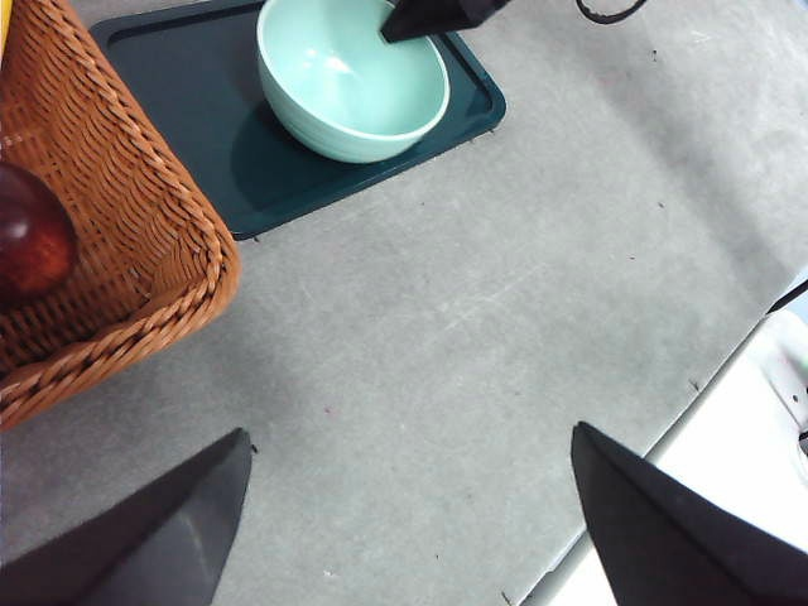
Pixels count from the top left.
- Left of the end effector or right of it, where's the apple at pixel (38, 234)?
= left
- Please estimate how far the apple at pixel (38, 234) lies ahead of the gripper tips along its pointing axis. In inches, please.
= 5.0
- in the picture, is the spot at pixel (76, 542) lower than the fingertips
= yes
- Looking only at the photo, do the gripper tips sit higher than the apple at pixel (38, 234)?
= no
